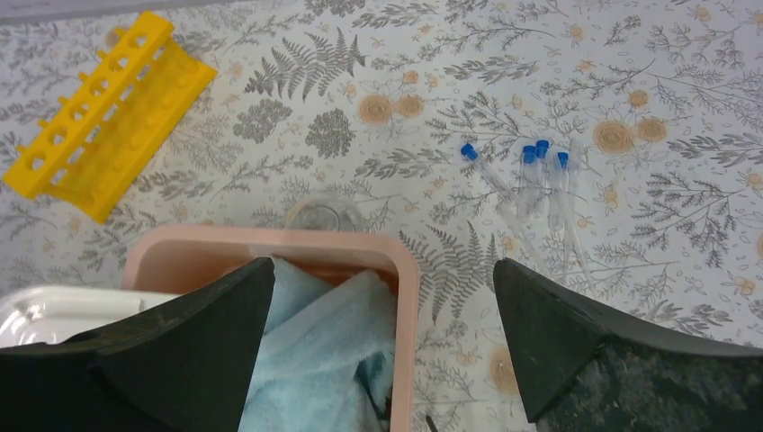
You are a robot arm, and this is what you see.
Which edge of the white lid near (49, 312), right or left as the camera sees it, should a person grab to hold it at the end nearest the gripper?
Answer: right
Reading the image from its top edge downward, does the cap near (467, 150) come before the white lid near (49, 312)?
Answer: yes
If a grayscale depth render shows close things white and distant things black, which would be blacker, the white lid near (49, 312) or the cap near (467, 150)?
Answer: the cap
Pulled directly away from the camera, would the cap near (467, 150) lead the way ahead of the white lid near (49, 312)?
Answer: yes
If the image were mirrored left-to-right, which side would the white lid near (49, 312) be on relative to the cap near (467, 150), left or right?
Answer: right
